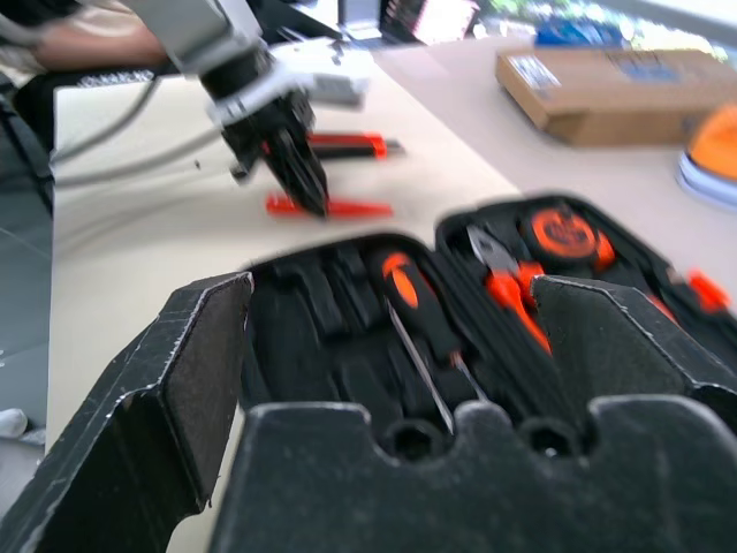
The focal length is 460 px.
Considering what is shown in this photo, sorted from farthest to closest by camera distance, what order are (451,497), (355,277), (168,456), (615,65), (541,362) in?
(615,65)
(355,277)
(541,362)
(168,456)
(451,497)

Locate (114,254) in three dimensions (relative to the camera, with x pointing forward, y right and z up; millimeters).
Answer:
(343, -190, 16)

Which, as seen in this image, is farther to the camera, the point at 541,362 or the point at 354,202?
the point at 354,202

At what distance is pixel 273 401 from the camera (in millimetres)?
242

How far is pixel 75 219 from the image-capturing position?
37.3 cm

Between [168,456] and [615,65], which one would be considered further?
[615,65]

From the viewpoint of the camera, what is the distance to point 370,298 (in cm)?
29.7

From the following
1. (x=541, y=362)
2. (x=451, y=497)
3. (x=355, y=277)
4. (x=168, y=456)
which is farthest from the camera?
(x=355, y=277)

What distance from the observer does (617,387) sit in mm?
70

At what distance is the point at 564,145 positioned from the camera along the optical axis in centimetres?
47.4

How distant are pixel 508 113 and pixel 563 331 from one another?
0.493 m

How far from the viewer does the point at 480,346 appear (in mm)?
264

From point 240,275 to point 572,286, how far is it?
6.7 centimetres

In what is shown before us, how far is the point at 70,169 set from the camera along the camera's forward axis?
41.5cm

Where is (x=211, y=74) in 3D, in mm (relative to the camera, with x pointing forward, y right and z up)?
(297, -100, 133)

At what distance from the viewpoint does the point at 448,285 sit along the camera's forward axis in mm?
294

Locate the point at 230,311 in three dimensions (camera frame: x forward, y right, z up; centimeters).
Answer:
(8.8, -2.6, -0.7)

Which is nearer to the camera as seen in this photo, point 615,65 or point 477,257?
point 477,257

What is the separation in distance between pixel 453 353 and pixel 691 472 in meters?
0.220

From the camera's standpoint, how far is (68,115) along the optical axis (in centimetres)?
46.2

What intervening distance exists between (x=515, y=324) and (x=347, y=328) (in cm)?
10.2

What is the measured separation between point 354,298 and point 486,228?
0.119 metres

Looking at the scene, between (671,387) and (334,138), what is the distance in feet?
1.331
